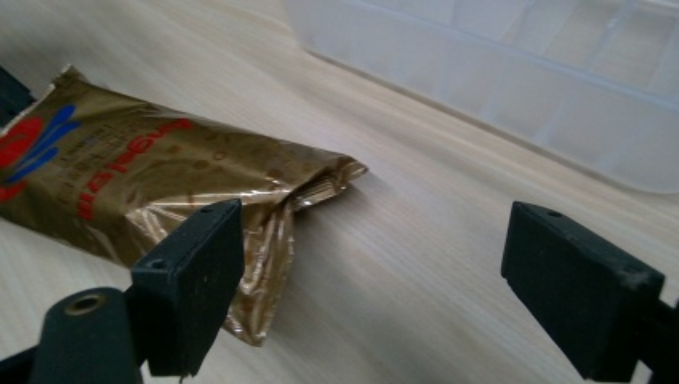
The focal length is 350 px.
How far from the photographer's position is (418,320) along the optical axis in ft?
0.425

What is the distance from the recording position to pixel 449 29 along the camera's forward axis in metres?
0.130

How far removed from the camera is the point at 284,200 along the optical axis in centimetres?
13.4

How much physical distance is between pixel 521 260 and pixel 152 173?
0.137 m

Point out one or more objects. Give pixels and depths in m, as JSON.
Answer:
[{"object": "packet", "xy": [144, 184], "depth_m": 0.141}]

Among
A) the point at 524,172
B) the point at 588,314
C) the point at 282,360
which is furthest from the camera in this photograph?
the point at 524,172

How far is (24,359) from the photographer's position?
0.056 metres

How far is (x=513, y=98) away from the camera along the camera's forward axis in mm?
137

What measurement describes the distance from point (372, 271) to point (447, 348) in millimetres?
39

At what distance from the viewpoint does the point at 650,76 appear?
6.63 inches

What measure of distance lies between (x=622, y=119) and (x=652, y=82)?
8.4cm

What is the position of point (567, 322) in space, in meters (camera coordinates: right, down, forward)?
(0.048, 0.027, 0.072)

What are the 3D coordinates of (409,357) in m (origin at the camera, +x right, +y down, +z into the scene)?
(0.025, 0.059, 0.124)

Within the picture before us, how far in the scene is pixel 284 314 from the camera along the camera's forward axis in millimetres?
138

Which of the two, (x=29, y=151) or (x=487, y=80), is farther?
(x=29, y=151)

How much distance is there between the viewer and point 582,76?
4.33 inches

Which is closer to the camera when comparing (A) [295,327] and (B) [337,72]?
(A) [295,327]

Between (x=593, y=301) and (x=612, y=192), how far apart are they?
0.337 feet
